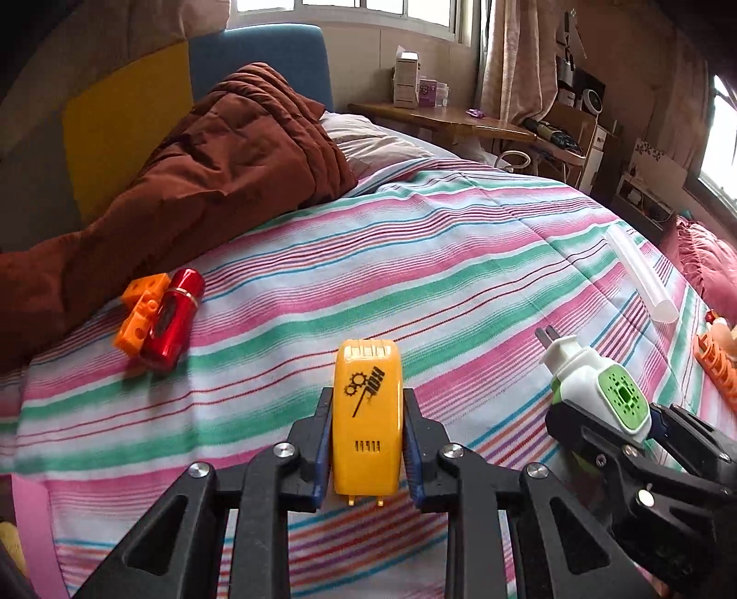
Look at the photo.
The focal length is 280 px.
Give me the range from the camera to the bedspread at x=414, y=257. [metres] 0.208m
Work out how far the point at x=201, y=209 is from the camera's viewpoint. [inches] 7.3in
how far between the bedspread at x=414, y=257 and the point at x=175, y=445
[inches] 7.8in
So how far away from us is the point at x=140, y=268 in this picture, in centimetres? 16.9cm
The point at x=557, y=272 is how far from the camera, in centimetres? 20.9cm
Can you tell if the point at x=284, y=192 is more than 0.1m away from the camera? Yep
